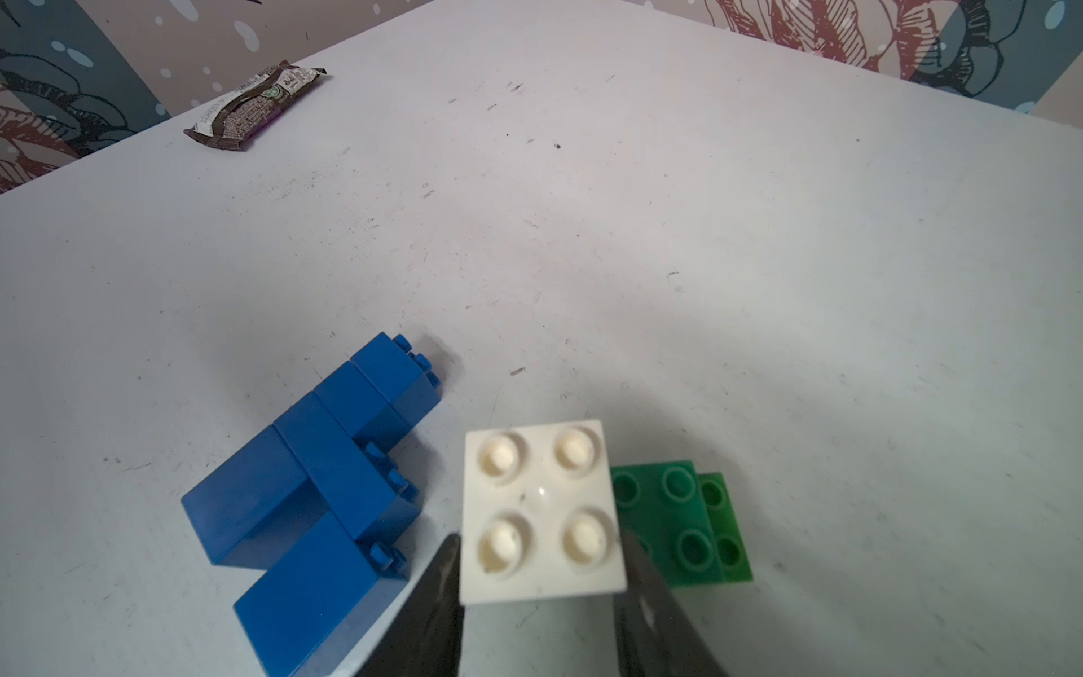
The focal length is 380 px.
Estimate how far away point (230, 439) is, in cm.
19.3
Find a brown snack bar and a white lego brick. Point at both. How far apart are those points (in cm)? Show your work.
Brown snack bar: at (254, 104), depth ≈ 33.8 cm
White lego brick: at (539, 511), depth ≈ 7.8 cm
Offset in the image plane ≈ 33.8 cm
Depth offset = 33.8 - 7.8 = 26.0 cm
Distance = √(offset in the image plane² + depth offset²) = √(33.8² + 26.0²) = 42.6 cm
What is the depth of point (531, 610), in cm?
15.0
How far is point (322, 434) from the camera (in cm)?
15.8
